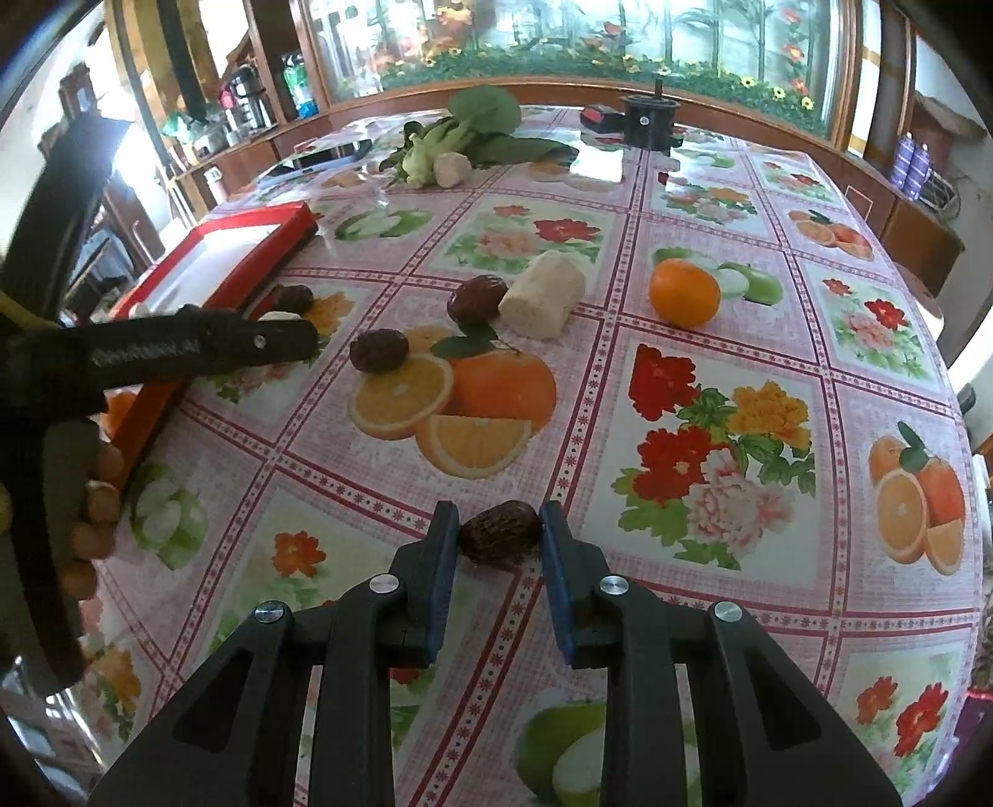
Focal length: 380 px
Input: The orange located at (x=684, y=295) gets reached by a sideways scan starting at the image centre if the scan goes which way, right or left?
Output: right
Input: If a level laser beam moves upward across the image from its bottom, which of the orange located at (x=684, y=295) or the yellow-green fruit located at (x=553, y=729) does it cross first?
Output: the yellow-green fruit
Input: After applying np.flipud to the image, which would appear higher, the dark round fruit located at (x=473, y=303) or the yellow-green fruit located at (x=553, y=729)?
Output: the yellow-green fruit
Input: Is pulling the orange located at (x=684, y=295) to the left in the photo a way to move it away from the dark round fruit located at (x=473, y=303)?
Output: no
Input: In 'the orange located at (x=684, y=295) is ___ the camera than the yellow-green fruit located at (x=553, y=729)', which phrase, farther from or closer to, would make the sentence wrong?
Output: closer to
